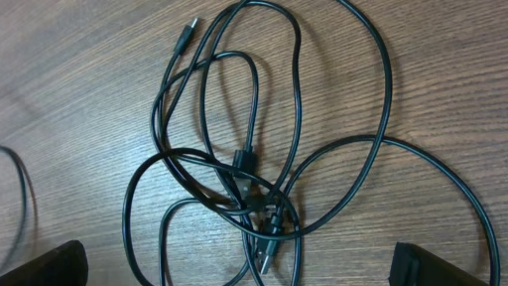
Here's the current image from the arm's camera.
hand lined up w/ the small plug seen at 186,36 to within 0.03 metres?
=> no
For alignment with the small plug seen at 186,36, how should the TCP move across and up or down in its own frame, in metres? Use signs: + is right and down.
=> (-0.042, -0.044)
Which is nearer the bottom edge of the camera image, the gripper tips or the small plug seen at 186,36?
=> the gripper tips
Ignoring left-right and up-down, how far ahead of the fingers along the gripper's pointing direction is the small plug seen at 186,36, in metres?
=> 0.165
